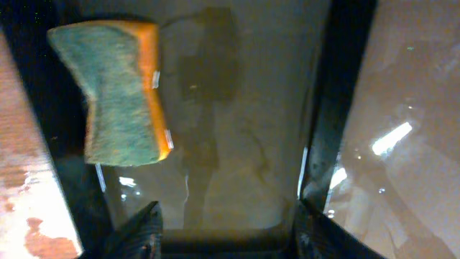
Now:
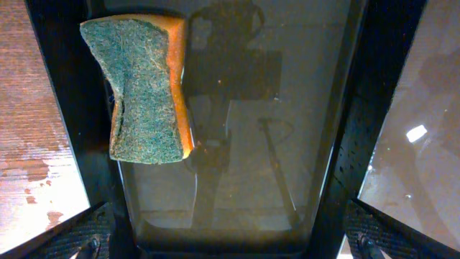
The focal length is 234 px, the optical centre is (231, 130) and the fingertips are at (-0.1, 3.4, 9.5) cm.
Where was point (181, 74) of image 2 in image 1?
[155, 78]
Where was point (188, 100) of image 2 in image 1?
[165, 104]
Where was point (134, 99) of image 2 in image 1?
[108, 103]
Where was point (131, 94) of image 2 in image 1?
[106, 98]
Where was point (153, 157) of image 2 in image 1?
[130, 159]
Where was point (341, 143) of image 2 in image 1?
[313, 141]
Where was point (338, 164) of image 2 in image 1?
[311, 162]
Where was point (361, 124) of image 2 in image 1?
[328, 121]
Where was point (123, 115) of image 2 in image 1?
[99, 119]
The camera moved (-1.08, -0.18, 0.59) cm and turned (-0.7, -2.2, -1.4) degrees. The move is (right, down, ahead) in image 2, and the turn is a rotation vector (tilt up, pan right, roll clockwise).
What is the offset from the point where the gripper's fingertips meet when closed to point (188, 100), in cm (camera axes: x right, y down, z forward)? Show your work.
Same point in image 1: (165, 104)
Lens distortion: small
Without the rotation = (165, 104) rotated by (0.7, 2.2, 1.4) degrees = (175, 100)
Parallax in x = 175 - 188 = -13 px
Pixels from centre = 175 - 231 = -56 px
Depth = (focal length · move right - pixels from centre · move ahead) / parallax = (234 · (-1.08) - (-56) · 0.59) / (-13) = (-252.72 - (-33.04)) / (-13) = -219.68 / (-13) = 16.9 cm
Right of the camera = (x - centre x) · depth / focal length = (188 - 231) · 16.9 / 234 = -3.1 cm
Down from the camera = (y - centre y) · depth / focal length = (100 - 130) · 16.9 / 234 = -2.2 cm
Offset = (right, down, depth) - fingertips = (-3.1, -2.2, 16.9) - (-0.1, 3.4, 9.5) = (-3.0, -5.6, 7.4) cm
Would the fingertips close on that exact spot? no
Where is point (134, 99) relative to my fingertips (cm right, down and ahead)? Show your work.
Same point in image 1: (108, 103)
Lens distortion: small
Without the rotation = (108, 103) rotated by (0.7, 2.2, 1.4) degrees = (120, 98)
Parallax in x = 120 - 134 = -14 px
Pixels from centre = 120 - 231 = -111 px
Depth = (focal length · move right - pixels from centre · move ahead) / parallax = (234 · (-1.08) - (-111) · 0.59) / (-14) = (-252.72 - (-65.49)) / (-14) = -187.23 / (-14) = 13.4 cm
Right of the camera = (x - centre x) · depth / focal length = (134 - 231) · 13.4 / 234 = -5.6 cm
Down from the camera = (y - centre y) · depth / focal length = (99 - 130) · 13.4 / 234 = -1.8 cm
Offset = (right, down, depth) - fingertips = (-5.6, -1.8, 13.4) - (-0.1, 3.4, 9.5) = (-5.5, -5.2, 3.9) cm
Would the fingertips close on that exact spot? no
